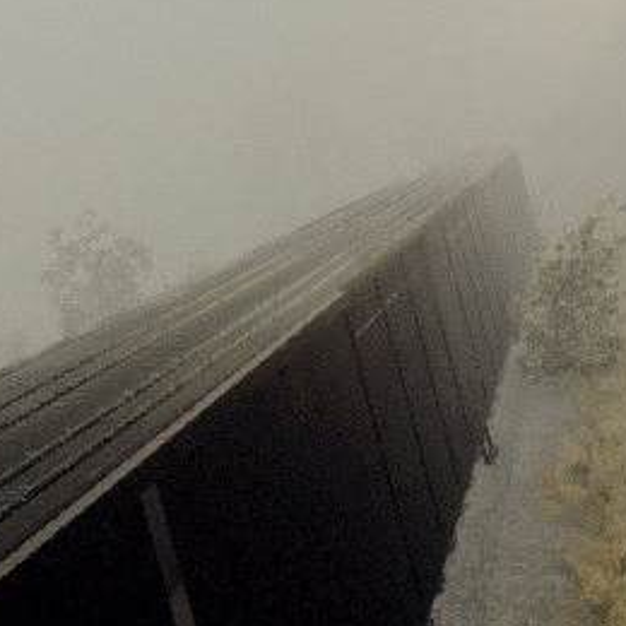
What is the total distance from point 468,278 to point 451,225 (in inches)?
43.9

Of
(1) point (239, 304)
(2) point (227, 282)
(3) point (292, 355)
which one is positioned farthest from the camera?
(2) point (227, 282)

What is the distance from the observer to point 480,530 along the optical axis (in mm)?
12730

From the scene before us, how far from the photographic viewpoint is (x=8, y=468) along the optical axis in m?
4.15

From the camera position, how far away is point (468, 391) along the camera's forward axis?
505 inches

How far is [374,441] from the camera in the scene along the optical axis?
820cm

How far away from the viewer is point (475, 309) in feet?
48.6

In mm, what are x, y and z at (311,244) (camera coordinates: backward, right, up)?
(-10703, -70, 1007)

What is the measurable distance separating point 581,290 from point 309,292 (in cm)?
1139

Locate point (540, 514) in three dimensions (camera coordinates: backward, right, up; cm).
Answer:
(-1307, 346, -303)

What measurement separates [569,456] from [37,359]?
10428mm

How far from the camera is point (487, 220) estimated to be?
18.5 metres

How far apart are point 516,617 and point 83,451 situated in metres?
8.06

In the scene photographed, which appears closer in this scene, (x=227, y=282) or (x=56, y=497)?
(x=56, y=497)

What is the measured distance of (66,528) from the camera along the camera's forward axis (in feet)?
11.6

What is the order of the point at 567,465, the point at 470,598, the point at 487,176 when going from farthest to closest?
the point at 487,176 → the point at 567,465 → the point at 470,598

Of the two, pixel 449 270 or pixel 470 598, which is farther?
pixel 449 270

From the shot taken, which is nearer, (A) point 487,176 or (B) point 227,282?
(B) point 227,282

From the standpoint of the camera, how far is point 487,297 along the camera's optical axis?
53.1ft
